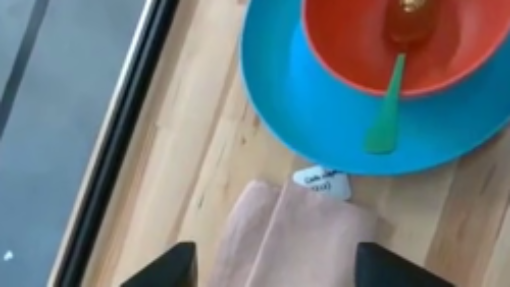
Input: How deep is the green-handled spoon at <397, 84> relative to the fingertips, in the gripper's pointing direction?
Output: About 0.242 metres.
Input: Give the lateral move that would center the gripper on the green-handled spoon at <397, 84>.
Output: Right 0.098 metres.
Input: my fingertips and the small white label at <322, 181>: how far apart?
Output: About 0.319 metres.
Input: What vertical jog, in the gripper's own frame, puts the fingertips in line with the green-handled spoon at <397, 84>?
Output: Up 0.008 metres.
